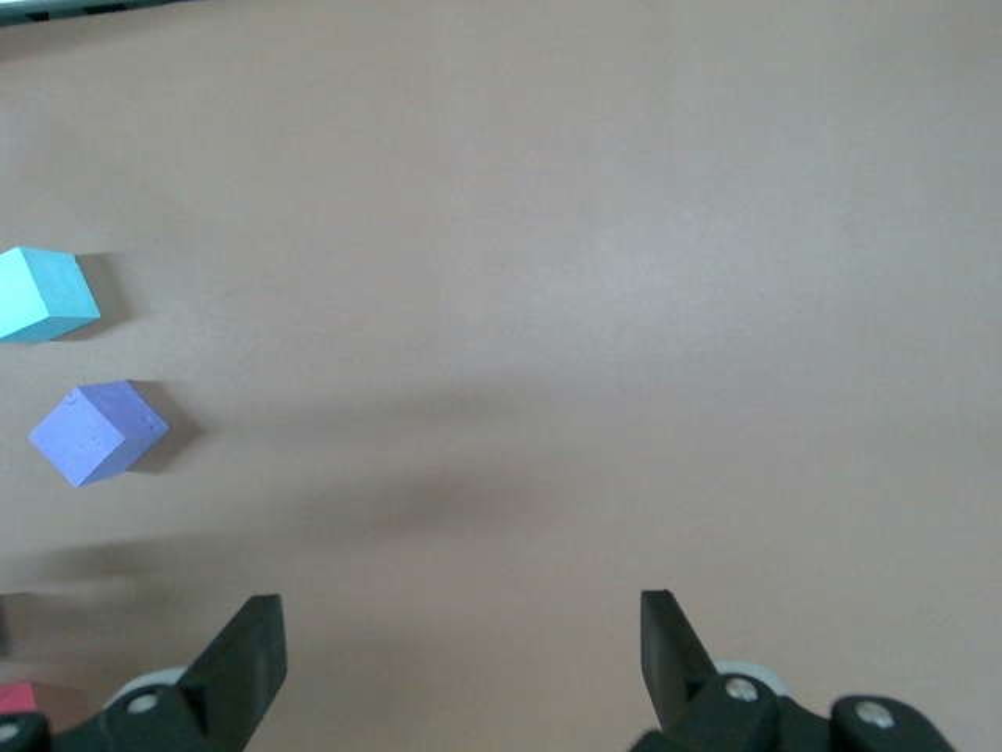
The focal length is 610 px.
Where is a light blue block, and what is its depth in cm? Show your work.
Pixel: (47, 301)
Edges: (50, 251), (50, 339)
Size in pixels = 339 - 251 = 88 px
Physical size ≈ 7.6 cm
Depth = focal length · physical size / size in pixels = 610 · 7.6 / 88 = 52.7 cm
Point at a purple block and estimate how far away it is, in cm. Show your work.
Pixel: (102, 426)
Edges: (65, 398), (131, 464)
Size in pixels = √((131 - 65)² + (464 - 398)²) = 93 px
Physical size ≈ 7.9 cm
Depth = focal length · physical size / size in pixels = 610 · 7.9 / 93 = 51.8 cm
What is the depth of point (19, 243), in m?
0.543
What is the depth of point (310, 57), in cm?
51.4
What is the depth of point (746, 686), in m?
0.104
